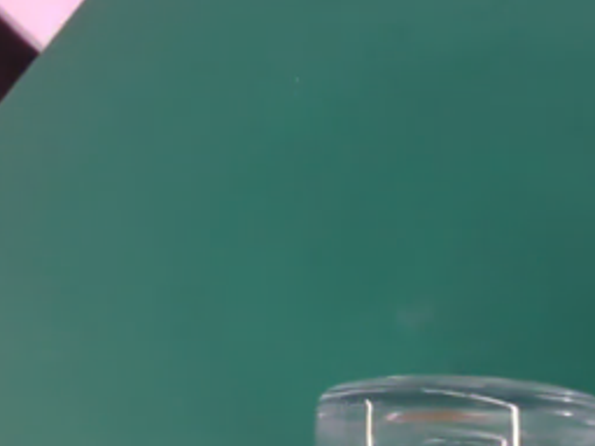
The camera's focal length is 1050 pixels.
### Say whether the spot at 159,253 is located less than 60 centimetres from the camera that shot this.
yep

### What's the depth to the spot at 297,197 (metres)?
Roughly 0.331 metres from the viewpoint.

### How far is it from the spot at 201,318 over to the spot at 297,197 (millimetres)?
Approximately 49 millimetres.

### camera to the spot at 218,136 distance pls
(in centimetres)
About 34.5 centimetres.

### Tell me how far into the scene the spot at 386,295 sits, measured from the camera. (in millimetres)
About 314 millimetres.

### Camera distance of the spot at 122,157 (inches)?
It's roughly 14.1 inches from the lens.

